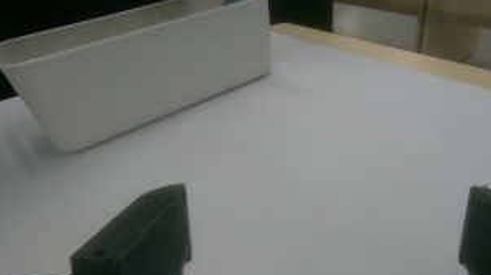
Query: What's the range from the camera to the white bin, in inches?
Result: 13.1 inches.
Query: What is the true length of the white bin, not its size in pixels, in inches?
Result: 10.1 inches.
